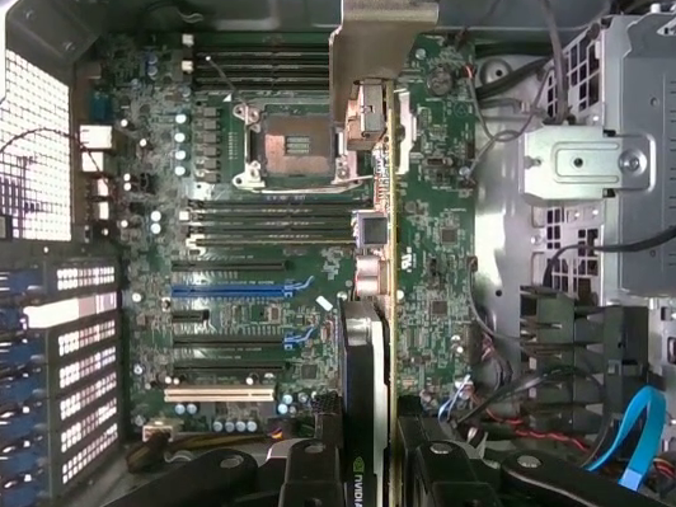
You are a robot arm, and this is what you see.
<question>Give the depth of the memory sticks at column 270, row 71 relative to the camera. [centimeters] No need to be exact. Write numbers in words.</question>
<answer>Forty centimetres</answer>
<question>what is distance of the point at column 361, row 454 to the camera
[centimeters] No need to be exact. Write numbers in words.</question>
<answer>Fourteen centimetres</answer>
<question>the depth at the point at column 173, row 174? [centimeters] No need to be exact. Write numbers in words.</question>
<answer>Forty centimetres</answer>
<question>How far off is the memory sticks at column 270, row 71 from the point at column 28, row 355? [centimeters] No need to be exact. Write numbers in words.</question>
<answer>Twenty-seven centimetres</answer>
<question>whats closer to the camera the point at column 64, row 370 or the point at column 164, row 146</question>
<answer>The point at column 64, row 370</answer>
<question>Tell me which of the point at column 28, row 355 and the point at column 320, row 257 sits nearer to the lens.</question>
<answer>The point at column 28, row 355</answer>
